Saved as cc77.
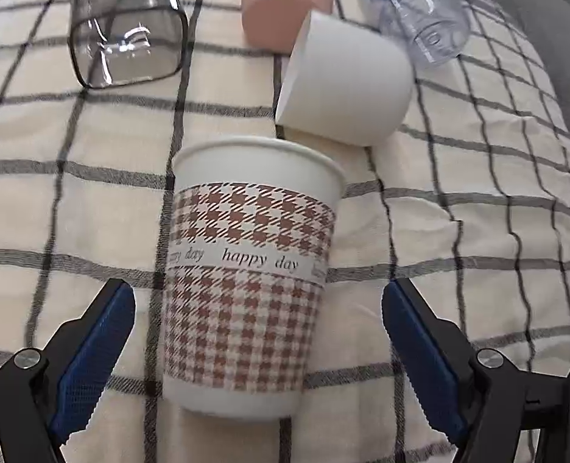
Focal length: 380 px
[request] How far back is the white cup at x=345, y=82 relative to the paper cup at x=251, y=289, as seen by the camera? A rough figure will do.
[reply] 0.05 metres
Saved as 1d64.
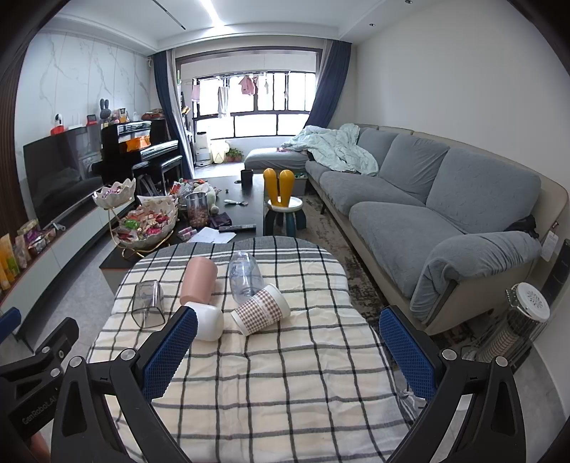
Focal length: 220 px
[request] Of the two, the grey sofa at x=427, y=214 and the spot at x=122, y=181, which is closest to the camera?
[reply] the grey sofa at x=427, y=214
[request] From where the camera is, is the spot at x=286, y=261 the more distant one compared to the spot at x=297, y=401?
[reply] yes
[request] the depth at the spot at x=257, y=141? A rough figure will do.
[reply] 4.38 metres
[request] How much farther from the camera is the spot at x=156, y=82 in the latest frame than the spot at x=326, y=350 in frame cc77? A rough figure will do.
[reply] 2.13 metres
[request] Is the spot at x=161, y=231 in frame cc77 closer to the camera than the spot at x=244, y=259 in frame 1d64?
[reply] yes
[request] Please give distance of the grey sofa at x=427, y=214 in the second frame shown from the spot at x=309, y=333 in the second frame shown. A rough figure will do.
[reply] 1.14 metres
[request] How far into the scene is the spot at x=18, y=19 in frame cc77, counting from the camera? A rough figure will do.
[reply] 0.20 metres
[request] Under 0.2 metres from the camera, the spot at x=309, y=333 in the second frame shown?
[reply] no
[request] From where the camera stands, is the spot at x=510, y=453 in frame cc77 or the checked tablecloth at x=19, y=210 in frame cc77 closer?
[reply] the spot at x=510, y=453 in frame cc77
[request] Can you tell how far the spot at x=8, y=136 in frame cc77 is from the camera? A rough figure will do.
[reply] 0.17 metres
